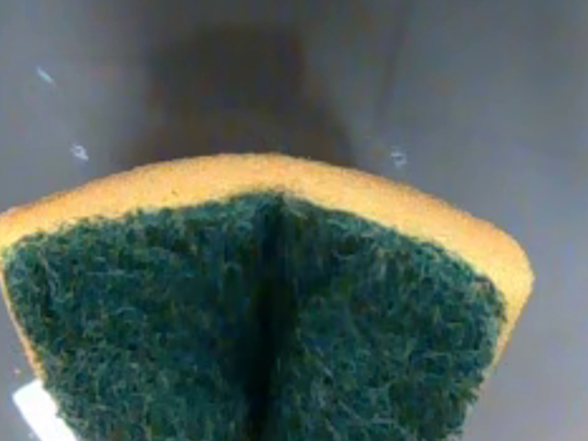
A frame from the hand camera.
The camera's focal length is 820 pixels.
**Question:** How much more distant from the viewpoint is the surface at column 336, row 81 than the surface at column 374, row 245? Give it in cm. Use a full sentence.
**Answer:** The surface at column 336, row 81 is farther from the camera than the surface at column 374, row 245 by 8 cm.

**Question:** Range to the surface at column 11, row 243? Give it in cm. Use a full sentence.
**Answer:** The depth at the surface at column 11, row 243 is 9 cm.

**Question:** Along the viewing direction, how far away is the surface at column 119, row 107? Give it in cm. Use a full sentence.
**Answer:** The depth of the surface at column 119, row 107 is 16 cm.

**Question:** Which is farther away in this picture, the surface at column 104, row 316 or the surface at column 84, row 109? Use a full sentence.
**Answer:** Comparing how far the surface at column 104, row 316 and the surface at column 84, row 109 are from the camera, the farther is the surface at column 84, row 109.

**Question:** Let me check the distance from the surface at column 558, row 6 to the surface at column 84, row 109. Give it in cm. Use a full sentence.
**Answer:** The distance separating the surface at column 558, row 6 and the surface at column 84, row 109 is roughly 9 cm.

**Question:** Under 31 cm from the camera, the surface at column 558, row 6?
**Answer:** yes

